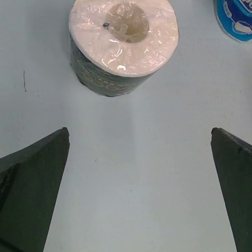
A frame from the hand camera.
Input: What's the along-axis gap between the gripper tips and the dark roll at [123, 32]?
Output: The dark roll at [123, 32] is 10.4cm ahead.
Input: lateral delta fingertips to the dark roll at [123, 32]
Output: About 1.4cm left.
